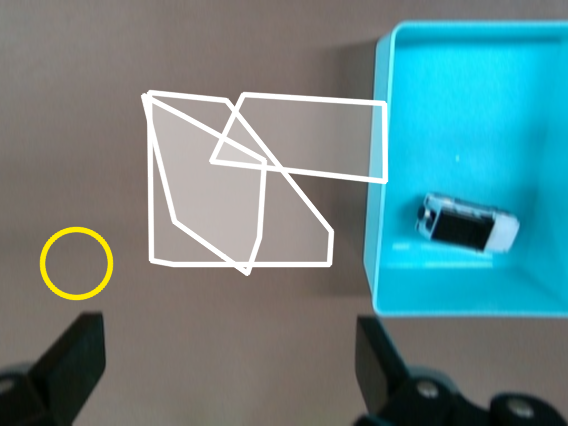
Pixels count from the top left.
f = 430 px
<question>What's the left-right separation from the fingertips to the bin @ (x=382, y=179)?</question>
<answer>right: 5.6 in</answer>
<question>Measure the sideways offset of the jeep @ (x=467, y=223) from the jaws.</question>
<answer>right: 10.3 in</answer>
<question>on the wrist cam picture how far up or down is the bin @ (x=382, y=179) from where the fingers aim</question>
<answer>up: 0.5 in</answer>
